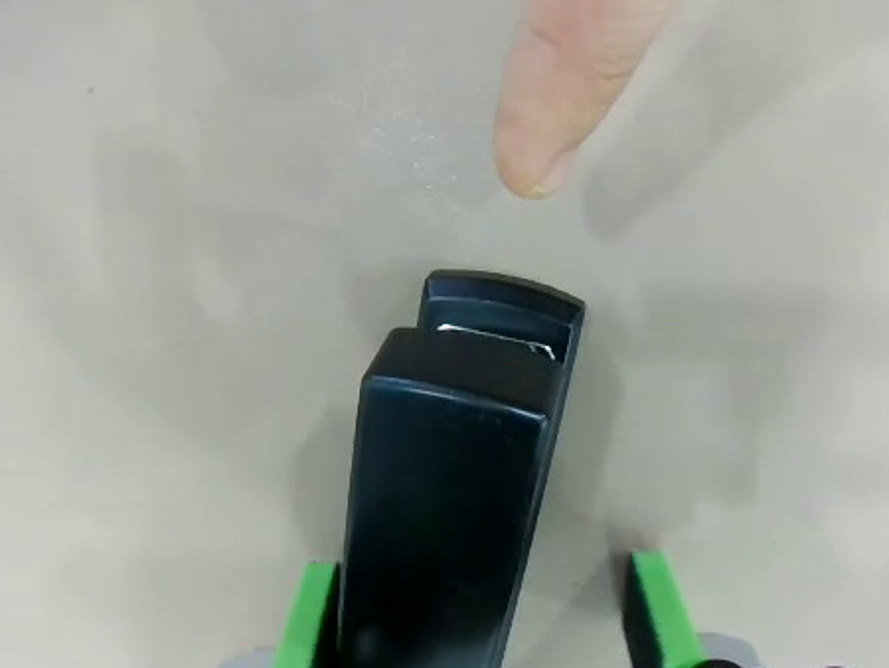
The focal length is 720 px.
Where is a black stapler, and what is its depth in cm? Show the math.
Position in the image: (445, 574)
Edges: (347, 521), (526, 563)
Apparent size = sqrt((526 - 347)**2 + (563 - 521)**2) = 184 px
Physical size ~ 2.7 cm
Depth = focal length * physical size / apparent size = 720 * 2.7 / 184 = 10.6 cm
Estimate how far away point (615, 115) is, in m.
0.134
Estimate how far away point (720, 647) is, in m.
0.111
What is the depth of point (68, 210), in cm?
15.6
